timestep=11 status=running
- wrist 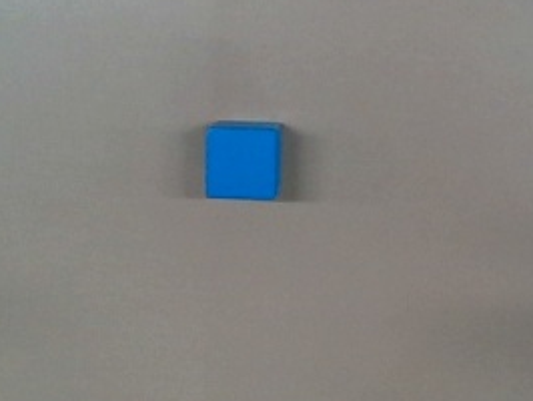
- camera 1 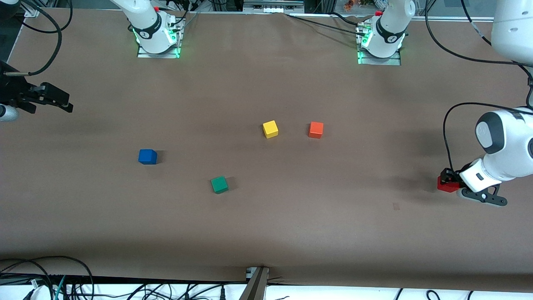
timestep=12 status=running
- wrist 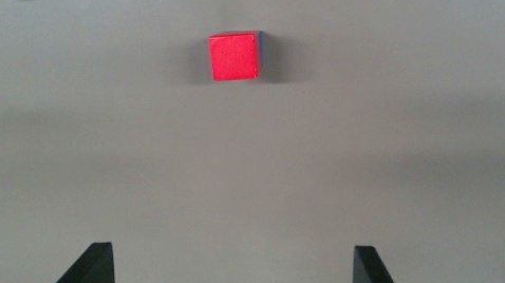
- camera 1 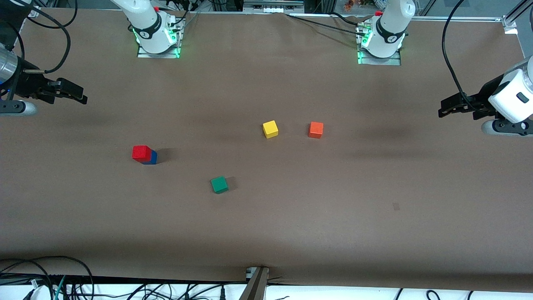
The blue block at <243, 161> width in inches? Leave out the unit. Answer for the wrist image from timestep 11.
2.1
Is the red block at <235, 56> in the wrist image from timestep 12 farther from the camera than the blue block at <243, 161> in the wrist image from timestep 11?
Nope.
